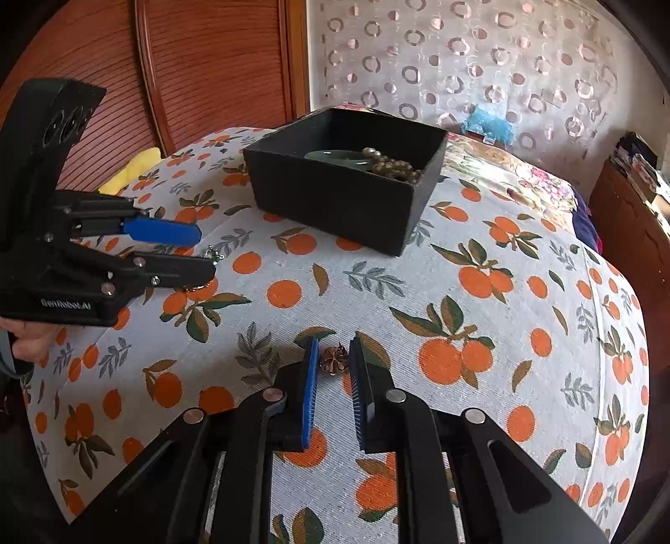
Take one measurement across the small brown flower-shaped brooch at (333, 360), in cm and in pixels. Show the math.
Actual size ≈ 1.5 cm
Edges: (333, 346), (333, 375)
Apparent size = 375 − 346 = 29 px
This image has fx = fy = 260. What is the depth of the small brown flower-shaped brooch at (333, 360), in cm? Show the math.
Depth = focal length × actual size / apparent size = 260 × 1.5 / 29 = 13.4 cm
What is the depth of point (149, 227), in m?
0.14
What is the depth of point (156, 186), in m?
0.26
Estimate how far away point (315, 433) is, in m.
0.11
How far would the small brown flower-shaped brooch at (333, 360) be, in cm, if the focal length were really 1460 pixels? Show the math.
Depth = focal length × actual size / apparent size = 1460 × 1.5 / 29 = 75.5 cm
